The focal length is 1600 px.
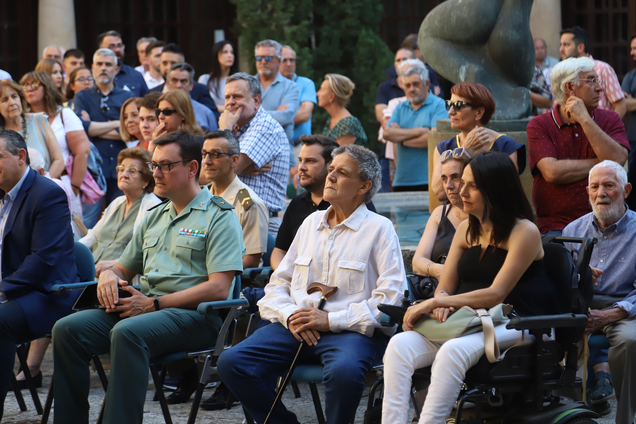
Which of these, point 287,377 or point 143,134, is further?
point 143,134

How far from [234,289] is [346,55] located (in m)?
16.6

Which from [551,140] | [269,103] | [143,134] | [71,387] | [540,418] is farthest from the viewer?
[269,103]

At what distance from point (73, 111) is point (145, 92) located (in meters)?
1.87

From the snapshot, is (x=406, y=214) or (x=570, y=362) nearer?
(x=570, y=362)

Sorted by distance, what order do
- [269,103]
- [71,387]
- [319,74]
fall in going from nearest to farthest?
[71,387], [269,103], [319,74]

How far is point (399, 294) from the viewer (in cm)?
762

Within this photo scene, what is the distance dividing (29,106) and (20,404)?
4199 mm

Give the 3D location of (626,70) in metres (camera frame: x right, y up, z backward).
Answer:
(4.96, 2.27, -25.78)

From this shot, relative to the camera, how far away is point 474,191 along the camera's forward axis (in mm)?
7246

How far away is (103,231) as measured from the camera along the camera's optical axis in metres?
11.5

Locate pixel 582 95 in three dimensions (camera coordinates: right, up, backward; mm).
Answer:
(1627, 714, -9852)

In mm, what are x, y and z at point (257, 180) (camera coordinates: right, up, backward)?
(-450, 232, -11859)

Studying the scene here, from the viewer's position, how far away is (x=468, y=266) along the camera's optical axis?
7.33 m

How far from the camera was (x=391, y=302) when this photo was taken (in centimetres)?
761

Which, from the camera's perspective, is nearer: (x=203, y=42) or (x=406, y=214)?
(x=406, y=214)

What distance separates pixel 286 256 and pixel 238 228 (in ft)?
1.47

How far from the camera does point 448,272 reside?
7520 millimetres

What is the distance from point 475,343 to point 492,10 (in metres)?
6.72

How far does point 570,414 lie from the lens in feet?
22.1

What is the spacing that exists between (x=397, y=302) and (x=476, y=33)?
5853 millimetres

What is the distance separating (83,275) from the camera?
9773 mm

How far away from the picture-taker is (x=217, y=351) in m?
8.27
